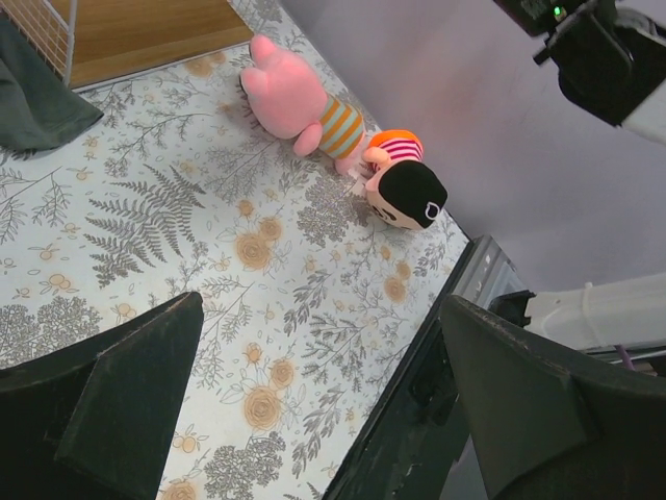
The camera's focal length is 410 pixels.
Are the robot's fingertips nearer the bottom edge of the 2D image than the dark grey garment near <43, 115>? Yes
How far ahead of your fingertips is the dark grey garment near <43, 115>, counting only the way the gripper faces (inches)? Around 10.5 in
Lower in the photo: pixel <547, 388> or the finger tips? Pixel <547, 388>
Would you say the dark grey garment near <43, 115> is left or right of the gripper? Left
